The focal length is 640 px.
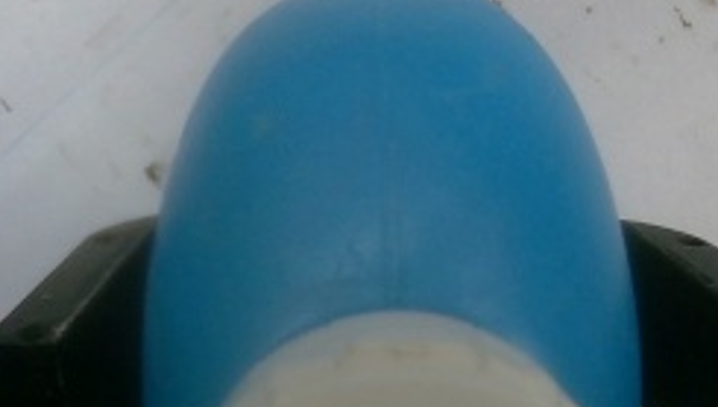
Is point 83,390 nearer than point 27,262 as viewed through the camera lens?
Yes

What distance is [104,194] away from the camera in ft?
0.726

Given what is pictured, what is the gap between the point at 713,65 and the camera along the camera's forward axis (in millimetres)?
220

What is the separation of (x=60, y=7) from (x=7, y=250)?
0.088 m

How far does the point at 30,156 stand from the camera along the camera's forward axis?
0.220 m

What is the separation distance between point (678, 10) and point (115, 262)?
20.6 cm

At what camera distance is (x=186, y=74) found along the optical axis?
0.719 feet

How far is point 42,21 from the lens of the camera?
218mm

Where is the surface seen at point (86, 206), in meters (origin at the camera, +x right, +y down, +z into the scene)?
(-0.097, 0.001, 0.221)

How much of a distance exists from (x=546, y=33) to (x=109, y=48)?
14.9cm

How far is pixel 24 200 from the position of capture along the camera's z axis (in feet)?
0.727

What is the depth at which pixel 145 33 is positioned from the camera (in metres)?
0.218

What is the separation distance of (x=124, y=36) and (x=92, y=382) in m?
0.171

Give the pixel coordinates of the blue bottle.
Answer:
(385, 150)

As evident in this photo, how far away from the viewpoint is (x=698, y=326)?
0.282ft

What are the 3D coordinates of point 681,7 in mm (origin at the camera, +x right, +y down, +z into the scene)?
(106, -65, 219)
